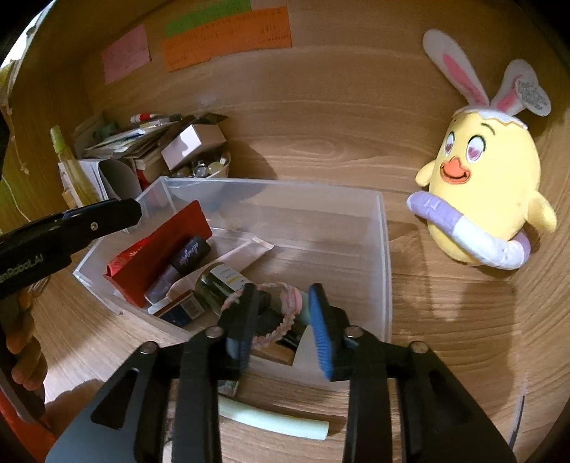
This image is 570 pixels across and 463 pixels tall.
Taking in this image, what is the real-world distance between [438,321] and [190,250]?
259 millimetres

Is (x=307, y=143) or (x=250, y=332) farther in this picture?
(x=307, y=143)

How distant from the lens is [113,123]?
12.79 inches

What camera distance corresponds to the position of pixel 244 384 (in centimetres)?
14.6

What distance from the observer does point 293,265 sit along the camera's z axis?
0.753ft

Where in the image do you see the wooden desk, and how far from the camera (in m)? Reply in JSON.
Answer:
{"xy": [445, 320], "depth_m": 0.159}

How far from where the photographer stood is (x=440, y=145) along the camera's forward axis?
23.3 cm

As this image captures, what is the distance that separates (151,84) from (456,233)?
18.77 inches

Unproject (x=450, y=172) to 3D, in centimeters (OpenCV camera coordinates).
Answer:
(17.1, -6.6, 16.7)

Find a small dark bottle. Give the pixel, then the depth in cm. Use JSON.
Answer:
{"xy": [217, 285], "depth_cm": 16.2}

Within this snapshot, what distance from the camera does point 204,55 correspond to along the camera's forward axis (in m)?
0.226

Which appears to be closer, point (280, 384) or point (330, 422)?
point (330, 422)

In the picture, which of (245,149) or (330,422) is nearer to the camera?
(330,422)

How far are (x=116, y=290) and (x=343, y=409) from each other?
0.246 meters

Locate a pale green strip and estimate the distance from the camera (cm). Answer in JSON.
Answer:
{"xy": [274, 420], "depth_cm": 11.3}

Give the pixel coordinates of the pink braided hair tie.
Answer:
[285,310]

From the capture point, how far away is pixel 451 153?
0.548 feet

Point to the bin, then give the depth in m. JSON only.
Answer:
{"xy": [383, 249], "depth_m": 0.138}

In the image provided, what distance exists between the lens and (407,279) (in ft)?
0.656

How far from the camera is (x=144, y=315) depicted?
0.373 ft

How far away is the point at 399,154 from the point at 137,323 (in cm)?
39.5

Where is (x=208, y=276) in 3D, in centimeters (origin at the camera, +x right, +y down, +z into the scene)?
(-5.8, 3.1, 16.7)
